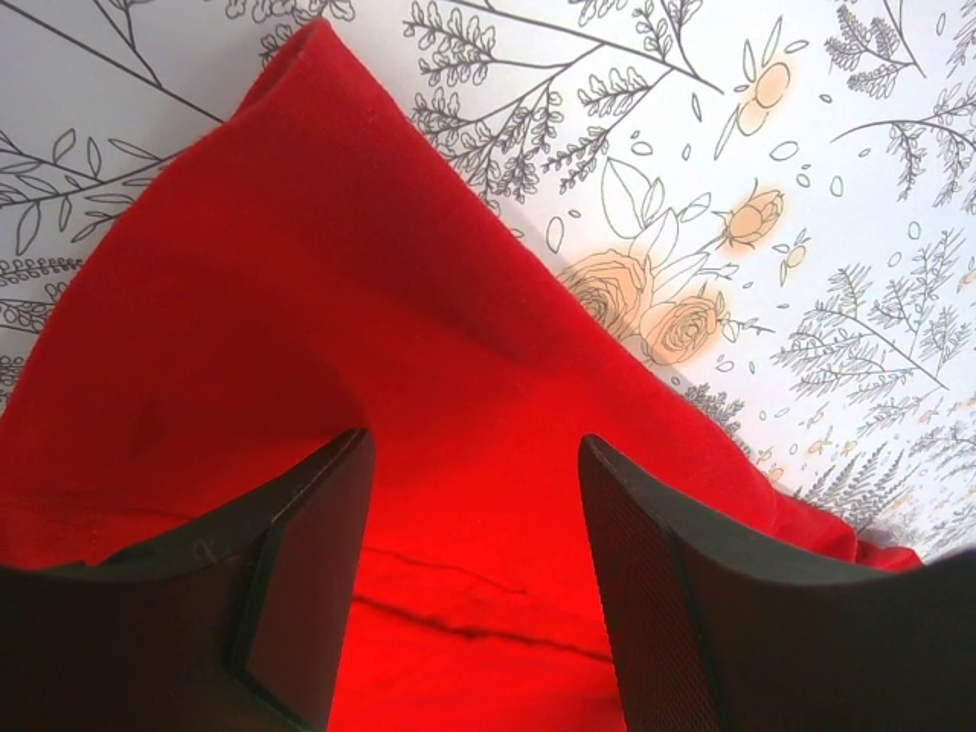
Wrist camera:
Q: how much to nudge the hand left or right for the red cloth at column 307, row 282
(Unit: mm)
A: left: 33
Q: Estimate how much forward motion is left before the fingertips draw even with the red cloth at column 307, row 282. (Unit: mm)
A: 10
